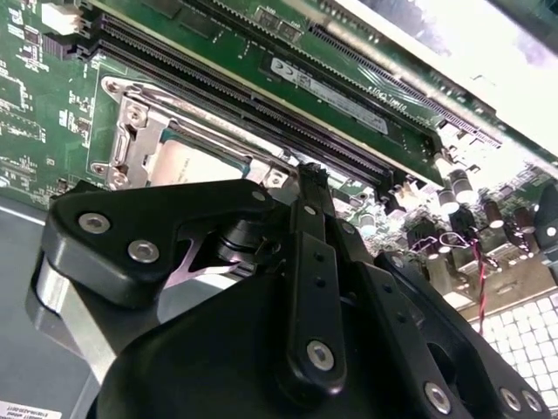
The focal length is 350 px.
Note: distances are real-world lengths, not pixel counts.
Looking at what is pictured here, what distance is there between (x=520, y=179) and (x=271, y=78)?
0.416 feet

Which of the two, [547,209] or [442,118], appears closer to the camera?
[442,118]

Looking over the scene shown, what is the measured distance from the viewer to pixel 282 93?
106mm

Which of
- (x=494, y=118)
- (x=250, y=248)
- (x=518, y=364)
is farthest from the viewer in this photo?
(x=518, y=364)

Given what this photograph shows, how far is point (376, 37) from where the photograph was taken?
0.054 m

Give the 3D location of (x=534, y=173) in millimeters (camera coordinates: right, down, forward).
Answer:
(115, -15, 153)

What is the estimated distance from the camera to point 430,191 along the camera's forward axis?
0.473 feet

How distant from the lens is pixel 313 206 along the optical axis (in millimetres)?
128

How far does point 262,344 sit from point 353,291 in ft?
0.121

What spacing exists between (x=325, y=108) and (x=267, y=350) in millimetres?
78

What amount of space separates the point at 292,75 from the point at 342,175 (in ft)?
0.218

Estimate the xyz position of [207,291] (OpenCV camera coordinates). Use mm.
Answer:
(-51, 61, 251)

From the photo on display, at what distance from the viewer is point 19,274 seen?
196 millimetres

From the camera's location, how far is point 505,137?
6.2 centimetres

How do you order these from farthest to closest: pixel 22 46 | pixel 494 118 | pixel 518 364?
pixel 518 364
pixel 22 46
pixel 494 118

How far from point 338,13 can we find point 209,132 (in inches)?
4.33

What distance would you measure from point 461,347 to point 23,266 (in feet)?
0.738

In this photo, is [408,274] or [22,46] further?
[22,46]

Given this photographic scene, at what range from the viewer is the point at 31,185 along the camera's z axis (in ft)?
0.663

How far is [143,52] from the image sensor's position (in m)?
0.132

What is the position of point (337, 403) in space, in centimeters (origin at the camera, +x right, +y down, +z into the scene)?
(1.1, 3.6, 6.4)

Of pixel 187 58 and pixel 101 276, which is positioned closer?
pixel 101 276

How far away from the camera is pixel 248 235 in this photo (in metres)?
0.112
